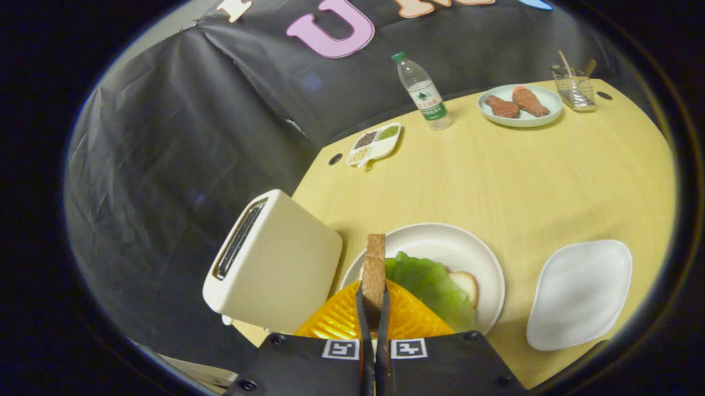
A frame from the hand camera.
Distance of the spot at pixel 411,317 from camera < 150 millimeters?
yes
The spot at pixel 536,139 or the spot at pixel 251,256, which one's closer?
the spot at pixel 251,256
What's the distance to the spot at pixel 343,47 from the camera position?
523 millimeters
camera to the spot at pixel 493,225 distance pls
230 millimeters
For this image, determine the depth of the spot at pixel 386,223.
347 millimeters
